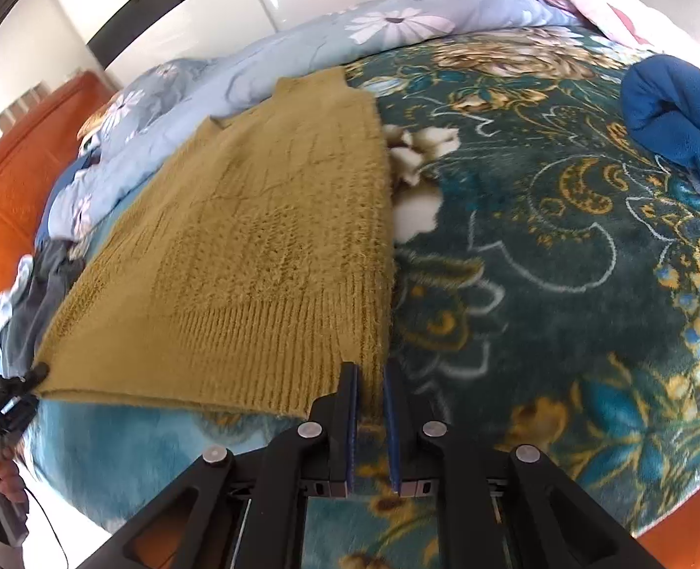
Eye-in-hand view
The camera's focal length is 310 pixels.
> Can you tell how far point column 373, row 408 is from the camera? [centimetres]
11.0 centimetres
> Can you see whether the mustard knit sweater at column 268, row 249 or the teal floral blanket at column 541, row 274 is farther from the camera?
the mustard knit sweater
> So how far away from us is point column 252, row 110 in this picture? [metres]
0.434 metres
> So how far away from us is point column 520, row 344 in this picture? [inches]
5.0 inches
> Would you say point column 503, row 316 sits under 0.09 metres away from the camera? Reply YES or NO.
NO
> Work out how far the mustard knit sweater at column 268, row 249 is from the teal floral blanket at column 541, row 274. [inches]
6.3 inches
